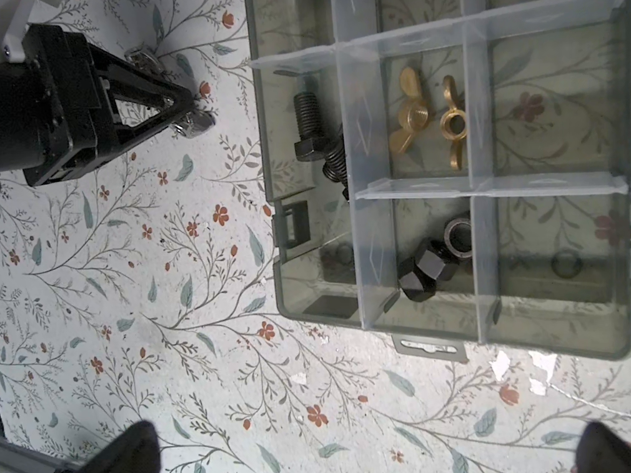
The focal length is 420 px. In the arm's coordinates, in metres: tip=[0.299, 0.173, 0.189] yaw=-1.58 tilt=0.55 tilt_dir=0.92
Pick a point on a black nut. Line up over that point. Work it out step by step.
Black nut: at (417, 285)
Going straight down, the gripper lands at: (481, 274)
Error right in the picture ~ -0.041 m
Error up in the picture ~ -0.018 m
Picture right, in the arm's axes = (cos(yaw), sin(yaw)) = (cos(-1.58), sin(-1.58)) = (-0.009, -1.000)
Picture up, in the arm's axes = (-sin(yaw), cos(yaw)) = (1.000, -0.009)
Move = error right * picture right + error up * picture up = -0.041 * (-0.009, -1.000) + (-0.018) * (1.000, -0.009) = (-0.018, 0.041) m
New position = tip + move = (0.299, 0.173) + (-0.018, 0.041) = (0.281, 0.214) m
Distance to move = sqrt((-0.018)**2 + 0.041**2) = 0.045 m
Lined up to begin with (within 0.02 m)? 0.045 >= 0.02, so no
